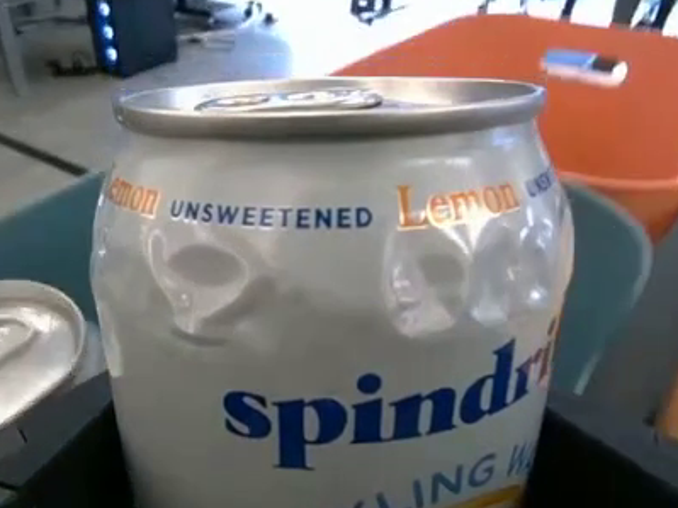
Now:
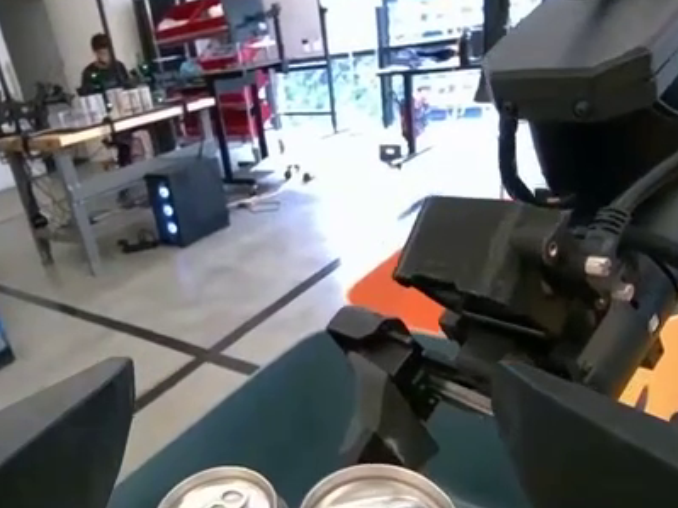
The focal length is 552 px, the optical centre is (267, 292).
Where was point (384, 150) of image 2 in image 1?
[357, 1]
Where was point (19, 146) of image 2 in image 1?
out of view
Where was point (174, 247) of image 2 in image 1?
[112, 76]
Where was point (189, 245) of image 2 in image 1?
[130, 77]
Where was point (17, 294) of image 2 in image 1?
out of view
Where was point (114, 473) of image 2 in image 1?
on the gripper
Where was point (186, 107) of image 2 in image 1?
out of view
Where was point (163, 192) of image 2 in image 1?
[104, 9]
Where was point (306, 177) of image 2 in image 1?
[269, 18]
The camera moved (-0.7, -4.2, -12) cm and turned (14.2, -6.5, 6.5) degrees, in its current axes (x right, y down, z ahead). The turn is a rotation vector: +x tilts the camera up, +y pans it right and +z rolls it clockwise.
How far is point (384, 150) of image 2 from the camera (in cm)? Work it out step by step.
Match in image 1: (357, 1)
Lens distortion: small
With the camera's turn undone = (357, 1) rotated by (-14.2, 6.5, -6.5) degrees = (387, 143)
Parallax in y = 143 − 150 = -7 px, too small to triangulate
Depth by eye ≈ 441.4 cm
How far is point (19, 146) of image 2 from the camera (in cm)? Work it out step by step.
Match in image 1: out of view, so can't triangulate
Depth by eye ≈ 326.2 cm
